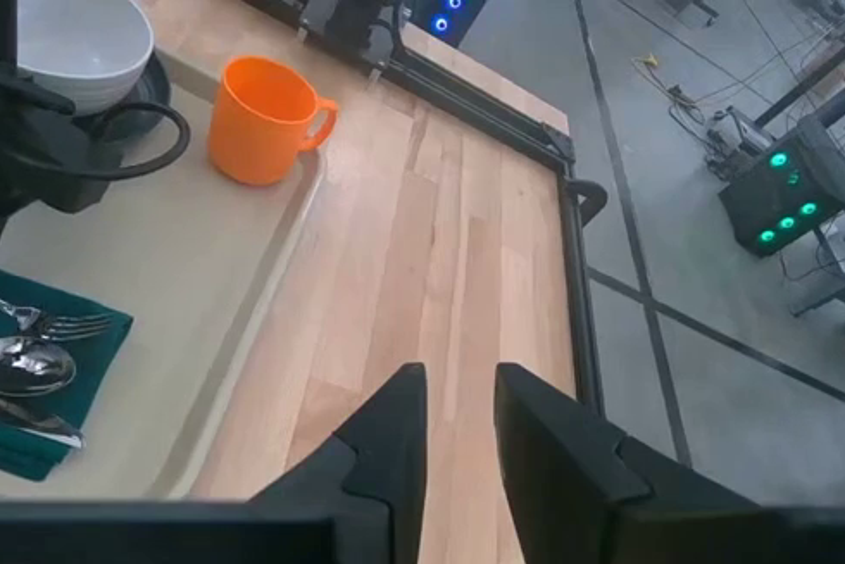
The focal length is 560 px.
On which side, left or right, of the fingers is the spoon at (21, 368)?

left

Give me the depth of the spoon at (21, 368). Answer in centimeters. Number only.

35.0

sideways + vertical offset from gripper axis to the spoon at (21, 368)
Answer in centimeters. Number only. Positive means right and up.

-25.0, -10.4

